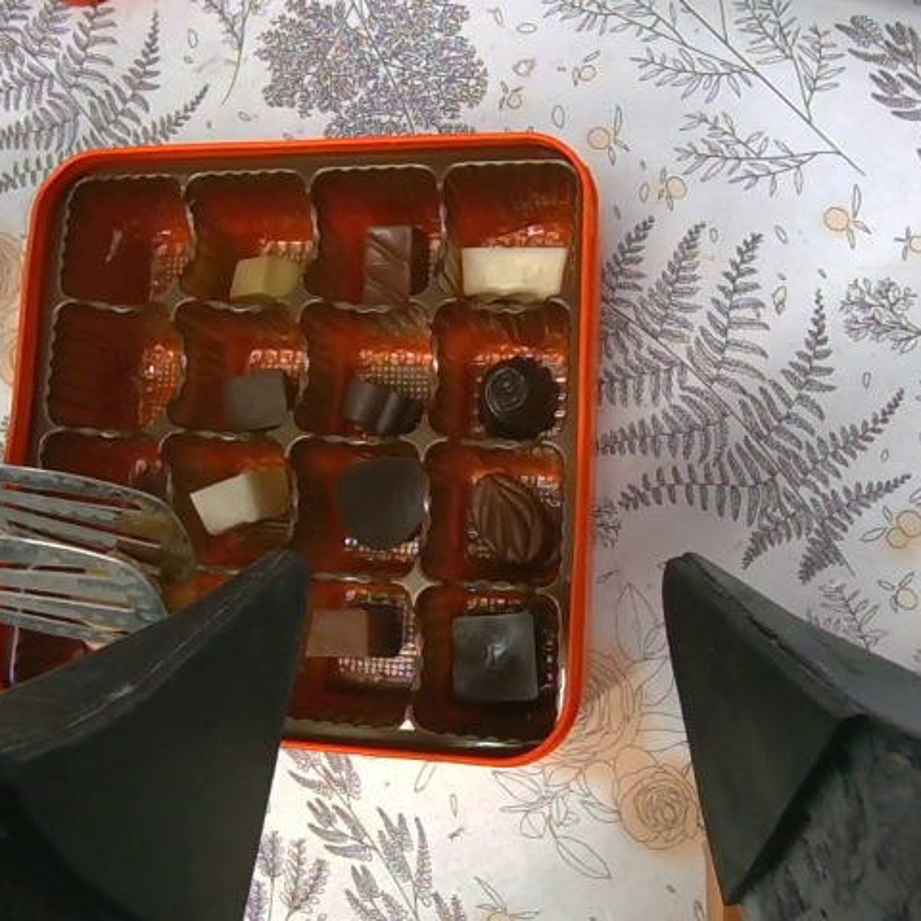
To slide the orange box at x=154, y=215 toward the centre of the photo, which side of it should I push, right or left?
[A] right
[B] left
B
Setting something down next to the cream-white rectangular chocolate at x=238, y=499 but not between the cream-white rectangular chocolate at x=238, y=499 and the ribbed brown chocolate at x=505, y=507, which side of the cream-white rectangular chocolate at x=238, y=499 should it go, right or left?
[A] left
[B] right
A
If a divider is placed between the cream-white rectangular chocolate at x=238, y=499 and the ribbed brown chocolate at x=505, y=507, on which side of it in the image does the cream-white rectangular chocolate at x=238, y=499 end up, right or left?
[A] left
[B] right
A
